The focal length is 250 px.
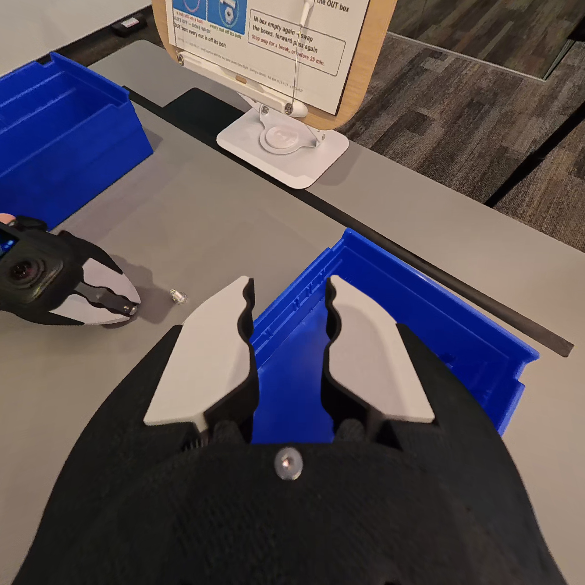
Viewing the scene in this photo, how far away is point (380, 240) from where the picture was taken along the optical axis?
1.278 ft

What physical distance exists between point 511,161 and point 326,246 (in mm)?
1747

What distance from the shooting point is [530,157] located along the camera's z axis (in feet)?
2.041

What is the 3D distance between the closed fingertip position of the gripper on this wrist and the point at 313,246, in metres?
0.253

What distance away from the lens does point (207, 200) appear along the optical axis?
428 mm

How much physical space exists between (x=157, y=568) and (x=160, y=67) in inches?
33.81

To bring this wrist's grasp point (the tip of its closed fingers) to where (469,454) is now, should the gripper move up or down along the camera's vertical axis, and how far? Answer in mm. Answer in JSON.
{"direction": "down", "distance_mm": 43}

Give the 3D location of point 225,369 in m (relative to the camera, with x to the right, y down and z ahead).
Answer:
(-0.021, 0.024, 0.076)

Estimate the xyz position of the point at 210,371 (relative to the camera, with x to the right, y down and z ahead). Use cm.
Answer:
(-2.5, 2.4, 7.5)

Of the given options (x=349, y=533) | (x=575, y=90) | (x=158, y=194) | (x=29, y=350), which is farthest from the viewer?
(x=575, y=90)

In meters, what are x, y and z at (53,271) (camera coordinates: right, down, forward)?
(-0.169, -0.015, 0.174)

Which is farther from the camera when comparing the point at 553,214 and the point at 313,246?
the point at 553,214

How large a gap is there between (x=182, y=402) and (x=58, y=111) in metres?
0.697

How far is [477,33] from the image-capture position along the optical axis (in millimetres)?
2022

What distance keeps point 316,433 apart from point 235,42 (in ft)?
1.596

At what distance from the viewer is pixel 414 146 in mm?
1498

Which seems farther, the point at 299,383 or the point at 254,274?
the point at 254,274

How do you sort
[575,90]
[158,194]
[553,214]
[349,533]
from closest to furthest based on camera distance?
[349,533] → [158,194] → [553,214] → [575,90]

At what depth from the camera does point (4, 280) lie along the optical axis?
0.545ft

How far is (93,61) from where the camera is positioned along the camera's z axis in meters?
1.989

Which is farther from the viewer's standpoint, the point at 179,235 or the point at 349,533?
the point at 179,235

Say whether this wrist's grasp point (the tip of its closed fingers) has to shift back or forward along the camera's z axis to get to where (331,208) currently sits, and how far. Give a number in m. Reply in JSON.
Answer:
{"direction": "forward", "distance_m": 0.271}

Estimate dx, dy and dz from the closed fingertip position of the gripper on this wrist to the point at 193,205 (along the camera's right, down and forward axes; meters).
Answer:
(-0.169, -0.143, 0.278)

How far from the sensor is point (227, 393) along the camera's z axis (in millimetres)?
68

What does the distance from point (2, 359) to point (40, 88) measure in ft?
1.555

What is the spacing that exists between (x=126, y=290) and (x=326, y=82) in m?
0.344

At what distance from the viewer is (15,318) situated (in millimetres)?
349
